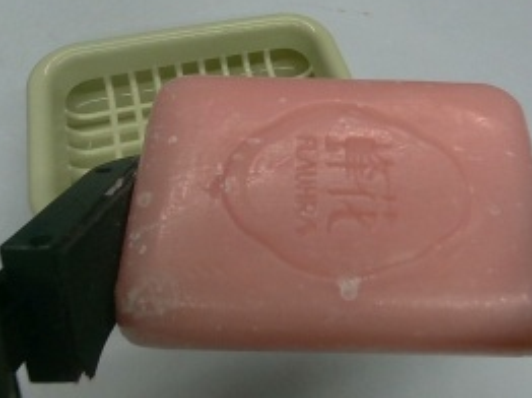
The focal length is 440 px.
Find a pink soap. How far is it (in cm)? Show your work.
Pixel: (342, 216)
Endpoints: (342, 348), (346, 82)
Span in the image = √((346 − 342)² + (348 − 82)²) = 266 px
True span ≈ 4.8 cm
Depth = focal length × true span ÷ span in the image = 440 × 4.8 ÷ 266 = 7.9 cm
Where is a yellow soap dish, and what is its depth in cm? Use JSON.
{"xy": [94, 94], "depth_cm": 18.2}
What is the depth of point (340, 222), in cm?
7.4
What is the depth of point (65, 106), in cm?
17.1
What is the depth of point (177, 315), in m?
0.068
